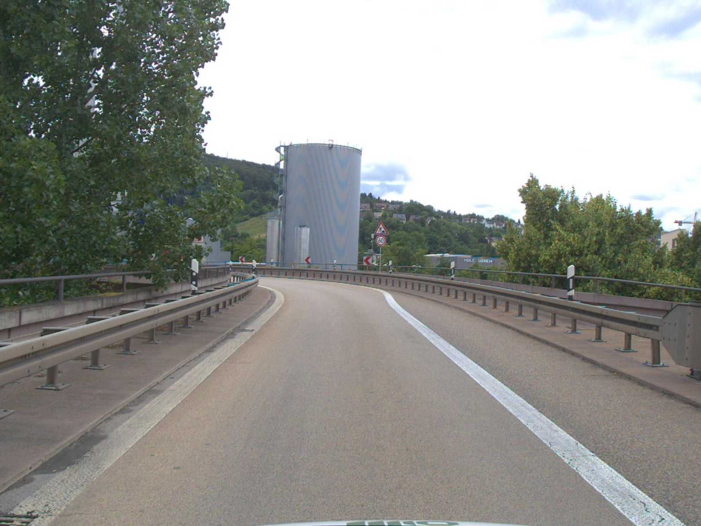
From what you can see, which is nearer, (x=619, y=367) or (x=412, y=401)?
(x=412, y=401)

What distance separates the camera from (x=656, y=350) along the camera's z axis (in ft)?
37.3

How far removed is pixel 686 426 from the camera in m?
6.65

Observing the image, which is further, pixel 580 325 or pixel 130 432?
pixel 580 325

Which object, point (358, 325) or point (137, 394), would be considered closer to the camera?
point (137, 394)

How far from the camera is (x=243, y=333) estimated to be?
14.5 m

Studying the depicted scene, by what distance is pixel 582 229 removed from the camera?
2900 centimetres

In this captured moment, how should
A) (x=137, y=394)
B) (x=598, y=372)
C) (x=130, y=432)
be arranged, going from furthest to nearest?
(x=598, y=372) → (x=137, y=394) → (x=130, y=432)

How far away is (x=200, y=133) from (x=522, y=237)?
2093cm

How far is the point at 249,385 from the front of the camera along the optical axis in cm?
852

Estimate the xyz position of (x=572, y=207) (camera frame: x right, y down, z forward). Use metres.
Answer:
(9.20, -2.19, 29.05)

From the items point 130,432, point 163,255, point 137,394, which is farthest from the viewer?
point 163,255

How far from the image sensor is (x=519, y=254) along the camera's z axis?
1180 inches

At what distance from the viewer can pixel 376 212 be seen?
40815 mm

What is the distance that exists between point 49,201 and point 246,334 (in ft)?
15.9

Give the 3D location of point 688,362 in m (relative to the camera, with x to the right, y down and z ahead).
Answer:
(4.33, 1.21, 8.98)

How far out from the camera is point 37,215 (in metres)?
10.6

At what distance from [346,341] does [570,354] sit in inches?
159

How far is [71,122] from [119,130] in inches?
31.6

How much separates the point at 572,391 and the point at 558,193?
23.7 meters

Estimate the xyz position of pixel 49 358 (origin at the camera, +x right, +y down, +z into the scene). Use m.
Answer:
(-2.74, 0.83, 6.50)

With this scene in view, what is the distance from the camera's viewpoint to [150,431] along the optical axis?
6.24m

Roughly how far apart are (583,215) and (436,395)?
23394mm
